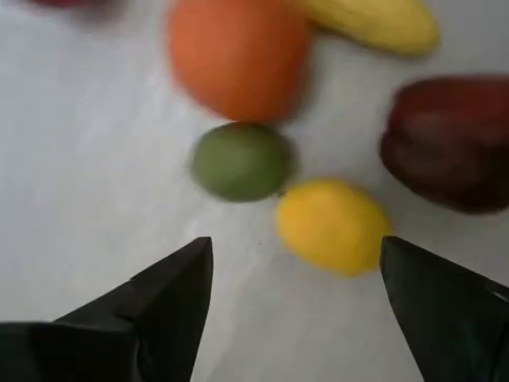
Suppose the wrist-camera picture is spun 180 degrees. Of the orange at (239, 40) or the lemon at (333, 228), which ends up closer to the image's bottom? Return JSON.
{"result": "the orange"}
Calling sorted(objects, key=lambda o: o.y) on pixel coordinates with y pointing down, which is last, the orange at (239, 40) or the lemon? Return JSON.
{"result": "the lemon"}
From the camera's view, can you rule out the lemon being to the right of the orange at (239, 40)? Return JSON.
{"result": "no"}
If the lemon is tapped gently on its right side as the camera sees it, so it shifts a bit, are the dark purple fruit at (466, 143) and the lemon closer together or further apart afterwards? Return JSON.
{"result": "further apart"}
